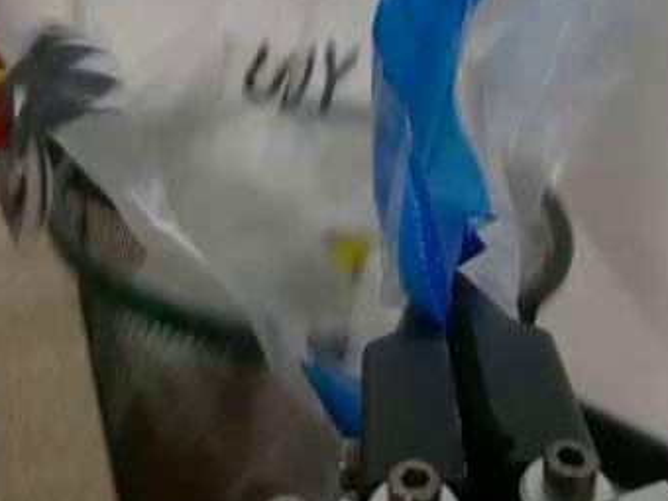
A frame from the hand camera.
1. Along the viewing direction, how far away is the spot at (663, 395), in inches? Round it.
It's 21 inches away.
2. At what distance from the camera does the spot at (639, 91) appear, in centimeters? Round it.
It's 49 centimeters away.
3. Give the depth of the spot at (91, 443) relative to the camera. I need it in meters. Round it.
The spot at (91, 443) sits about 0.57 meters away.
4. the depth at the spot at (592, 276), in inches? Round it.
The depth is 21 inches.
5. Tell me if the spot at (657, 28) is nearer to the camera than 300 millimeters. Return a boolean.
false
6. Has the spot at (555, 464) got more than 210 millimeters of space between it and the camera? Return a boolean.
false
